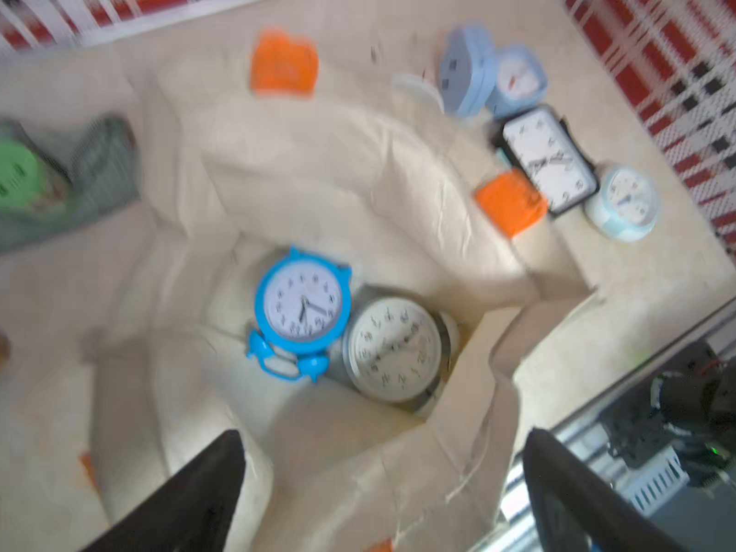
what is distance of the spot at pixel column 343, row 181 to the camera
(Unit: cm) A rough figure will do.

27 centimeters.

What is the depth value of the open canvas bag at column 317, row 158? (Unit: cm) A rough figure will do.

25 centimeters.

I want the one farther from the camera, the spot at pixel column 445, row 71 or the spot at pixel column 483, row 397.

The spot at pixel column 445, row 71.

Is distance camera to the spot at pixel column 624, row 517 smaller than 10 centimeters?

Yes.

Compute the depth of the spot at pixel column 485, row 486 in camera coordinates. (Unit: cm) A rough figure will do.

16 centimeters.

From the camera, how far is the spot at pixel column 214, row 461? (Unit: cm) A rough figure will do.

8 centimeters.

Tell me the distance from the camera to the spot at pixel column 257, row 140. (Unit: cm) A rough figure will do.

23 centimeters.

